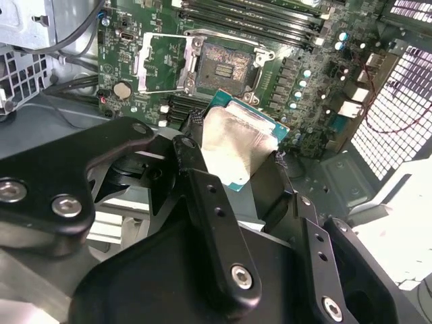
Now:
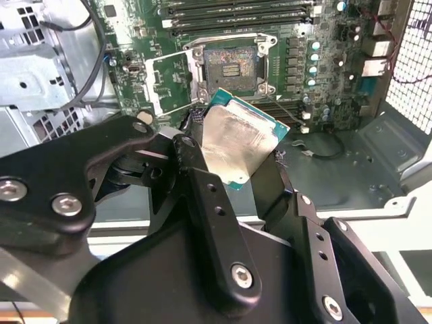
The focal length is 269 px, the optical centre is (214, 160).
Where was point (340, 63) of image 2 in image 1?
[322, 96]
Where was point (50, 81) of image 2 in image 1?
[34, 17]
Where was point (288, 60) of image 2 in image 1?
[279, 78]
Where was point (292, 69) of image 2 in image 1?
[280, 88]
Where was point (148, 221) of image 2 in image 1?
hidden
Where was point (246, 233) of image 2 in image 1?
[245, 234]
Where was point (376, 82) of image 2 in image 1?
[347, 123]
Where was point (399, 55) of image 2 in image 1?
[373, 105]
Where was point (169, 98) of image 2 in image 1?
[154, 78]
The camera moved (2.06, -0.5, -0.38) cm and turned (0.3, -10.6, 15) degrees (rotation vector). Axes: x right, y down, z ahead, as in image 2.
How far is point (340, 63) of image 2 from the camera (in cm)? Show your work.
Match in image 1: (322, 96)
Lens distortion: small
With the camera's turn undone = (322, 96) rotated by (-0.3, 10.6, -15) degrees = (361, 57)
Parallax in x = 361 - 340 = 21 px
Pixels from centre = 361 - 214 = 147 px
Depth = (focal length * move right - pixels from centre * move ahead) / parallax = (269 * 2.06 - 147 * (-0.38)) / 21 = (554.14 - (-55.86)) / 21 = 610 / 21 = 29.0 cm
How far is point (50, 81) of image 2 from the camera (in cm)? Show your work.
Match in image 1: (34, 17)
Lens distortion: small
With the camera's turn undone = (34, 17) rotated by (-0.3, 10.6, -15) degrees = (72, 74)
Parallax in x = 72 - 50 = 22 px
Pixels from centre = 72 - 214 = -142 px
Depth = (focal length * move right - pixels from centre * move ahead) / parallax = (269 * 2.06 - (-142) * (-0.38)) / 22 = (554.14 - 53.96) / 22 = 500.18 / 22 = 22.7 cm
